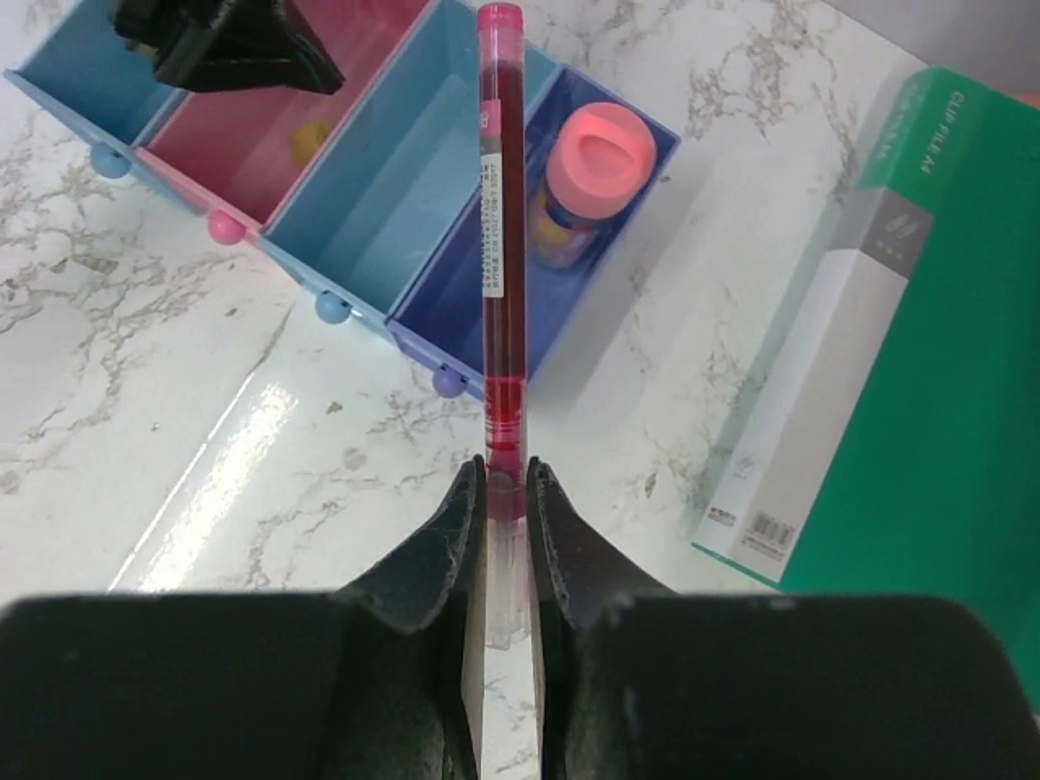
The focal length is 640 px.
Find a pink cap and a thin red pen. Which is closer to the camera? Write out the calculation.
Pink cap: pixel (605, 153), depth: about 26.1 cm
Thin red pen: pixel (507, 117), depth: about 12.8 cm
Compare the depths: 12.8 < 26.1
Closer to the camera: thin red pen
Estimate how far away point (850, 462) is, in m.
0.348
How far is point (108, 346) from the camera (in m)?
0.369
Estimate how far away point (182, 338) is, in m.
0.372
